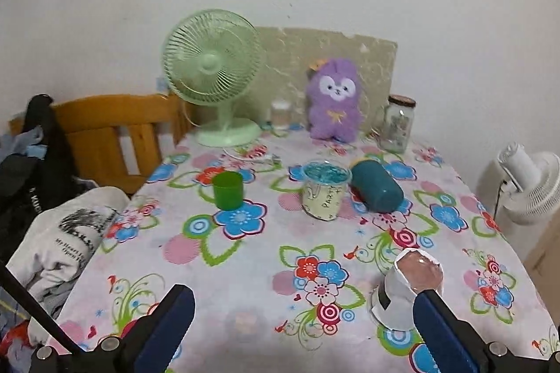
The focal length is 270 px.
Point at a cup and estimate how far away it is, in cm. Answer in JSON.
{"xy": [227, 183], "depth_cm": 44.6}
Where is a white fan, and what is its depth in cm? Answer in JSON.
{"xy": [527, 175], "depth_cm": 64.4}
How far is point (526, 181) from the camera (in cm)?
65.6
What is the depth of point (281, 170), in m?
0.547
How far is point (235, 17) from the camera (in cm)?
42.9
